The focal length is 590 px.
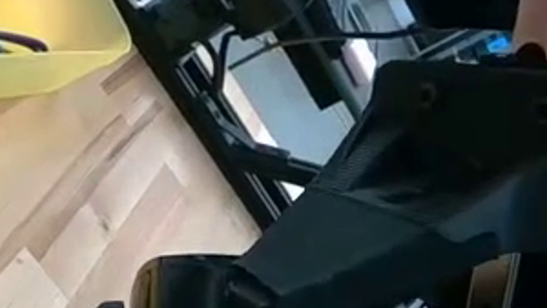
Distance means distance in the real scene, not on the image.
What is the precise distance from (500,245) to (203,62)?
21.03 inches

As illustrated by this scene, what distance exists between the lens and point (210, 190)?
56.1 cm

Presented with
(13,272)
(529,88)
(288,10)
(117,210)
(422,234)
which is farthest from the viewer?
(288,10)

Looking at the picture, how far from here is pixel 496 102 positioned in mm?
130

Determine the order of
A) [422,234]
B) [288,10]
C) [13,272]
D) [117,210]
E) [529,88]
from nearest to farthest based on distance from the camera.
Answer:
[422,234] < [529,88] < [13,272] < [117,210] < [288,10]

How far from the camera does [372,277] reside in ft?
0.32

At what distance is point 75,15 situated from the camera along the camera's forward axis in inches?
16.24

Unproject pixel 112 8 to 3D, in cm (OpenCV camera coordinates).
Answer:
(-11.1, -9.9, 40.4)

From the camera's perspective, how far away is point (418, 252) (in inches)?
3.94

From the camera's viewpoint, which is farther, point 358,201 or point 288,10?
point 288,10

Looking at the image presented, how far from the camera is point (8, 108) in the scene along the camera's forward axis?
1.185 ft

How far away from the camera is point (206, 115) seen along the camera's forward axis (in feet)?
1.91

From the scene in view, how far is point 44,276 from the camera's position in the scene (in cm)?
32.4

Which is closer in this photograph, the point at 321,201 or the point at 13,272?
the point at 321,201

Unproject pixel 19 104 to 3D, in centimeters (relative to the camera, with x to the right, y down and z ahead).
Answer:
(-16.7, -3.4, 37.2)

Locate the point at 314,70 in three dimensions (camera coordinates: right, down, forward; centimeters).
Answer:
(5.8, -12.8, 97.0)

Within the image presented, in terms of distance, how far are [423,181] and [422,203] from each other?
0.01 m

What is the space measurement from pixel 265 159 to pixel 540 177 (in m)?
0.50

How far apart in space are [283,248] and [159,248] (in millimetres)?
358

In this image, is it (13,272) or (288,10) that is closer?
(13,272)

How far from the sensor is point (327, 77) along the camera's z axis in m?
0.97

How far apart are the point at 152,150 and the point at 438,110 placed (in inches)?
15.16

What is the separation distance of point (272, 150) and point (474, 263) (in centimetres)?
50.9
